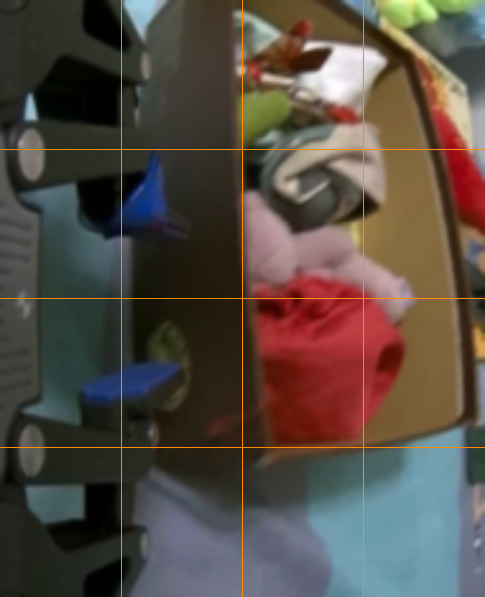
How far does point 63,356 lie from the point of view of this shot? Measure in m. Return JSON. {"answer_m": 0.252}
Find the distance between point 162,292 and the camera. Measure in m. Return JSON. {"answer_m": 0.254}
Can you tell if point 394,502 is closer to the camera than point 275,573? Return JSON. {"answer": false}
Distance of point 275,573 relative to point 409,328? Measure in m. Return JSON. {"answer_m": 0.202}
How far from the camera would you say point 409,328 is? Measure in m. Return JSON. {"answer_m": 0.361}
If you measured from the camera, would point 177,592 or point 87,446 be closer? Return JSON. {"answer": "point 87,446"}
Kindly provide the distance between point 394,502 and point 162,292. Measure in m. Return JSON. {"answer_m": 0.283}
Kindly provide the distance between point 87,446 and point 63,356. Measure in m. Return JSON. {"answer_m": 0.187}
